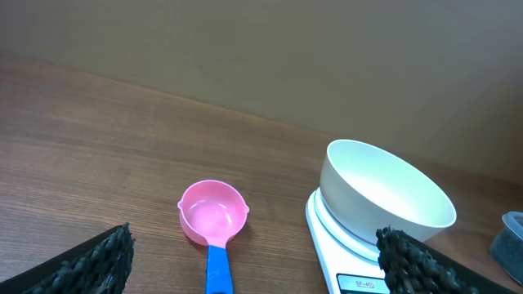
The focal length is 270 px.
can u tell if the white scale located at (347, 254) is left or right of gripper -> right
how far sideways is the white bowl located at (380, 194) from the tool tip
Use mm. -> It comes to 181 mm right.
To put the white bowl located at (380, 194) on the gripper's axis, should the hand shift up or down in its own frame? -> It's down.
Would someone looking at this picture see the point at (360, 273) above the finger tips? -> No.
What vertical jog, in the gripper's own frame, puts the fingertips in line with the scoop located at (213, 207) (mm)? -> You'd move 137 mm down.
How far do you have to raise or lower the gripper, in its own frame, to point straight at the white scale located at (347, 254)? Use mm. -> It's 174 mm down in the gripper's frame.
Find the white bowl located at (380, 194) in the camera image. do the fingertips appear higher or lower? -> In the camera image, the fingertips appear lower than the white bowl located at (380, 194).
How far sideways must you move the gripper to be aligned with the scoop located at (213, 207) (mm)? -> Estimate: 59 mm left.
